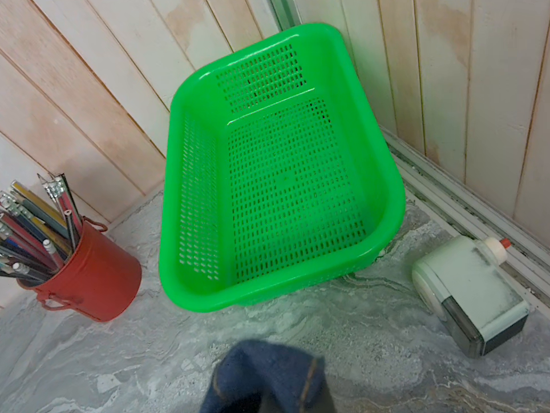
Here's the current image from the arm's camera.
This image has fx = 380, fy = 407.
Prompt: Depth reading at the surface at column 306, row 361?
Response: about 9.8 cm

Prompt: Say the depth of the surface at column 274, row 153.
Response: about 58.1 cm

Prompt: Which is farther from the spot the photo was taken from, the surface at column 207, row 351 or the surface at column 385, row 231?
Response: the surface at column 207, row 351

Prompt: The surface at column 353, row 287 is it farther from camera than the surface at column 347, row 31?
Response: no

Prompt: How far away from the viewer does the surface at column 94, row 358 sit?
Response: about 52.7 cm

